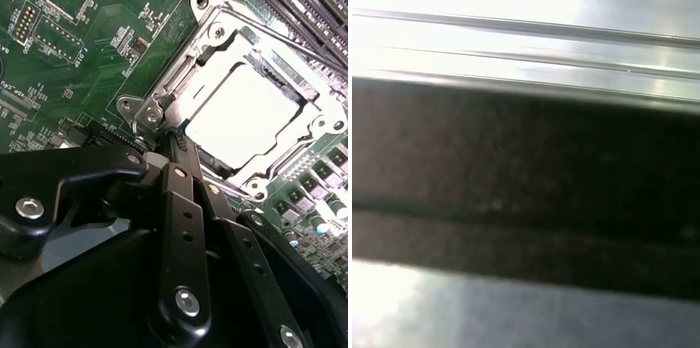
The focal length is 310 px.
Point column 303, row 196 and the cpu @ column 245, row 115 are 3 in apart.
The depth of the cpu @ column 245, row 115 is 6 in.
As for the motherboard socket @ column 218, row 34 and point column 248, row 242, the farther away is the motherboard socket @ column 218, row 34.
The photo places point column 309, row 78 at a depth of 6 in.
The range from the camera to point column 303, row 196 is 7 in.
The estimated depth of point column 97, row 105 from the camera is 6 in.
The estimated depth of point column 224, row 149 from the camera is 6 in.
